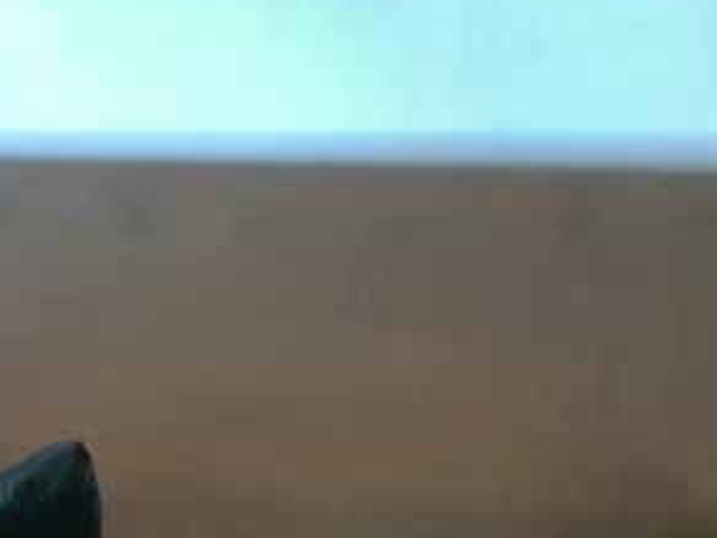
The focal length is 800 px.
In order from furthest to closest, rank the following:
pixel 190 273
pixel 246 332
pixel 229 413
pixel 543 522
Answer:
1. pixel 190 273
2. pixel 246 332
3. pixel 229 413
4. pixel 543 522

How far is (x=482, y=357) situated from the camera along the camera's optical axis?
44.1cm

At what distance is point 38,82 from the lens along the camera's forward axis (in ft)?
2.22

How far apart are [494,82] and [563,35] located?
0.06 meters

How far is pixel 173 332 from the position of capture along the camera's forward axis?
49.1 cm

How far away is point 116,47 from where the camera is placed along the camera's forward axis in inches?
25.36

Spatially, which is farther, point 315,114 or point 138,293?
point 315,114

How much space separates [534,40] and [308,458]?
0.34 metres

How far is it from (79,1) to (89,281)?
23.1 centimetres

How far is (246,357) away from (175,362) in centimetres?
3.9

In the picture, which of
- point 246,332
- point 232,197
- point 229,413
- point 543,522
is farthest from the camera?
point 232,197

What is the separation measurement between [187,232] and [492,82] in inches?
9.72

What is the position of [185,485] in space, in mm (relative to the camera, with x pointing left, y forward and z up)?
(78, 395, -100)

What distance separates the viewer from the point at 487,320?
467mm

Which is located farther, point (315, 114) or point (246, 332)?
point (315, 114)

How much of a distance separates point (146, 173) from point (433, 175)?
233 millimetres

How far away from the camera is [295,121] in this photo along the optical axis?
643mm

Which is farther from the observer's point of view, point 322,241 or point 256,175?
point 256,175

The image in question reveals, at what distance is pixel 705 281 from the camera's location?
47.3cm

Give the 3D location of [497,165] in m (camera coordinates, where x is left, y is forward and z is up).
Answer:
(-0.111, 0.623, 0.082)

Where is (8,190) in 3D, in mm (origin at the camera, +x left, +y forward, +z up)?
(269, 666, 63)

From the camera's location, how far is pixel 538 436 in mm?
388

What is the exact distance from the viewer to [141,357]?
1.565 feet
